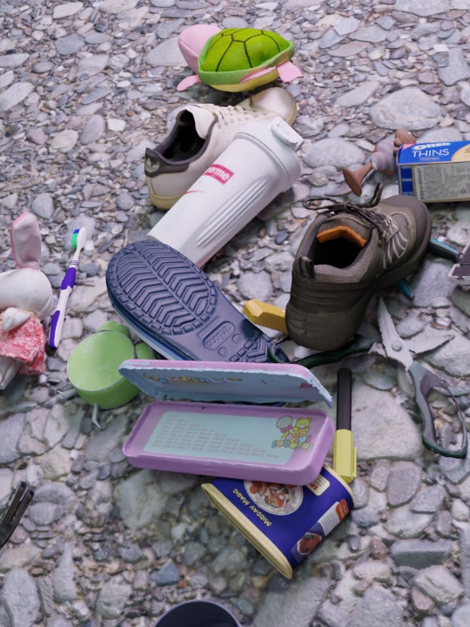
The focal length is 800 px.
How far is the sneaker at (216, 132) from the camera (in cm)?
103.8
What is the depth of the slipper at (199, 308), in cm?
85.2
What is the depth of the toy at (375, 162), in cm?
98.2
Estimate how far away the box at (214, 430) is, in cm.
73.9
